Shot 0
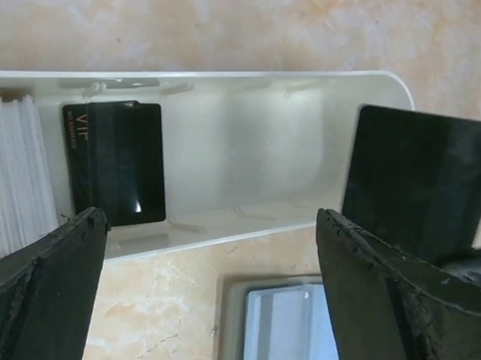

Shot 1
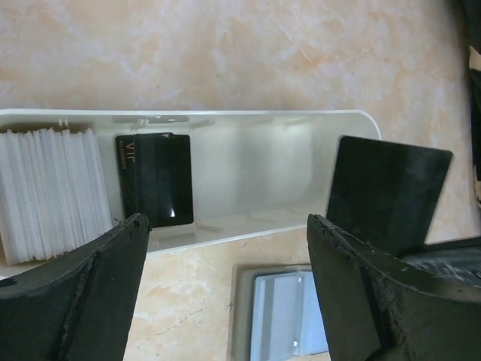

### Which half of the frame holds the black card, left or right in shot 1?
left

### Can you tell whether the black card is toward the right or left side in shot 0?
left

